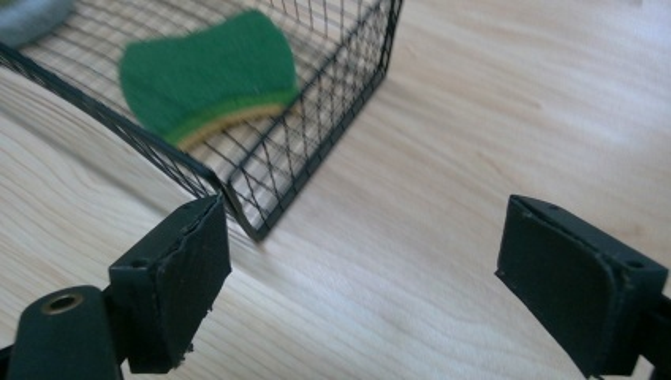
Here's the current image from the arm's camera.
What depth does the camera see the surface at 614,83 at in inches? Digits only. 9.5
What depth does the camera see the surface at 423,146 at in inches? Digits only. 8.4
What depth does the camera see the surface at 616,106 at in inches? Digits only. 9.1
